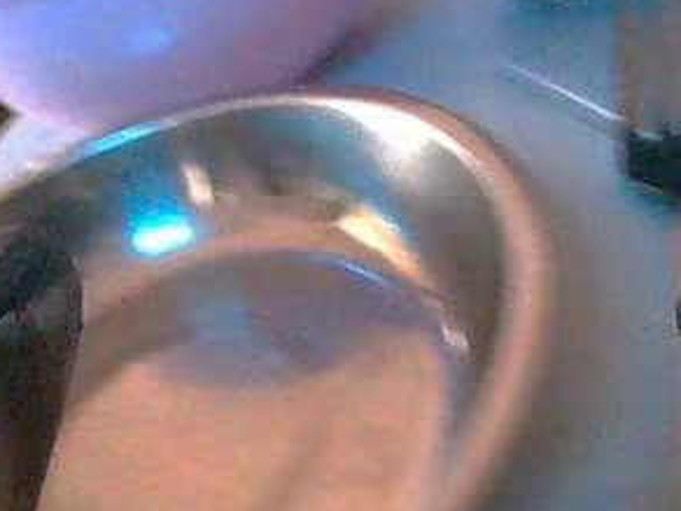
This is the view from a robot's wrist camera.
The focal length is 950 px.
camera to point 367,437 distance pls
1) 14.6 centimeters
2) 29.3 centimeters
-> 1)
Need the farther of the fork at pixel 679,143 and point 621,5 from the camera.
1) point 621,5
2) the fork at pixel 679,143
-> 1)
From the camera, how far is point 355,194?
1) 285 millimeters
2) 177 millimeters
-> 2)
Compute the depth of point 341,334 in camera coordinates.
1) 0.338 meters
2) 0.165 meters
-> 2)
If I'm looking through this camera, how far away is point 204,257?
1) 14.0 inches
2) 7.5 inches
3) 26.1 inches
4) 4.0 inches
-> 2)
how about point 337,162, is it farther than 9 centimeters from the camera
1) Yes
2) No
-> 1)
